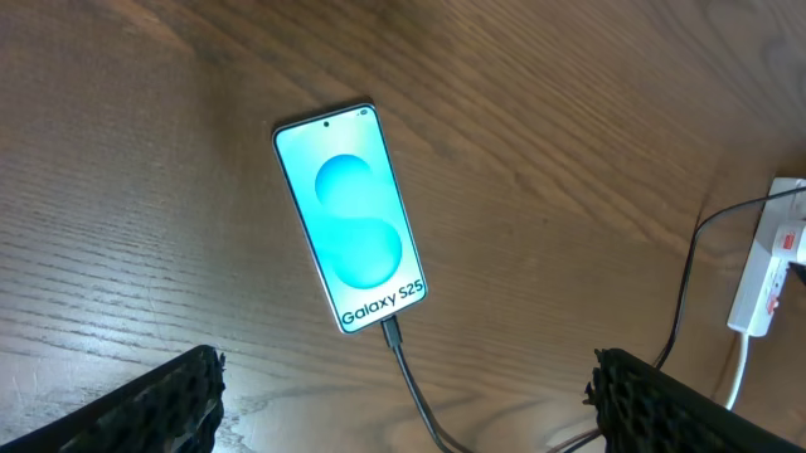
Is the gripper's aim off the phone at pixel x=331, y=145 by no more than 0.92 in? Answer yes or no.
No.
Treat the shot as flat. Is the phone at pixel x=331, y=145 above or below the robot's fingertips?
Above.
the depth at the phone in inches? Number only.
10.1
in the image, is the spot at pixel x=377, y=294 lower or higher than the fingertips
Higher.
